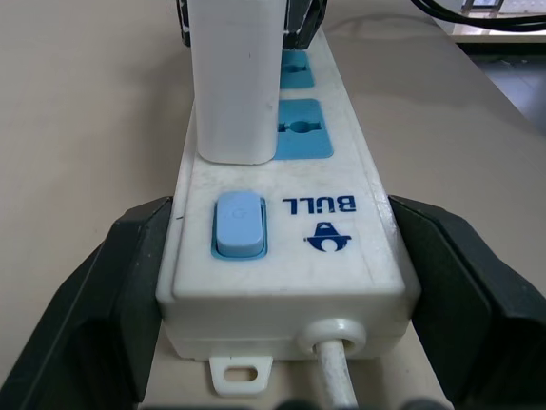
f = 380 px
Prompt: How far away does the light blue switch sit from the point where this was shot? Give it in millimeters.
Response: 85 mm.

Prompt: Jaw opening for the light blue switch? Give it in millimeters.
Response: 11 mm.

